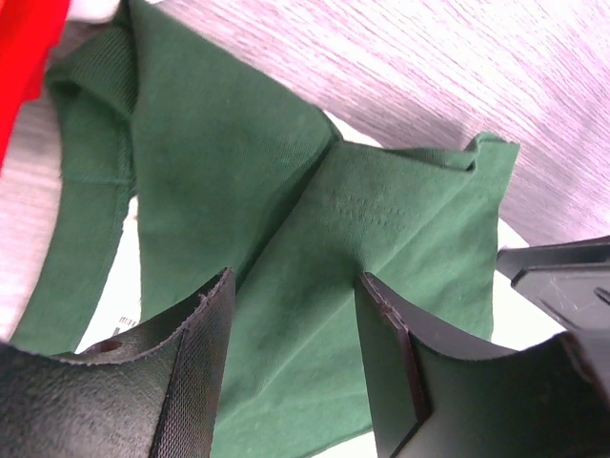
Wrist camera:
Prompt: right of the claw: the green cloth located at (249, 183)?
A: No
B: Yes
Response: A: No

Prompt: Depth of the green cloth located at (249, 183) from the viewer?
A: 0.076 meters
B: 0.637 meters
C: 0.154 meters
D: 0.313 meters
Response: C: 0.154 meters

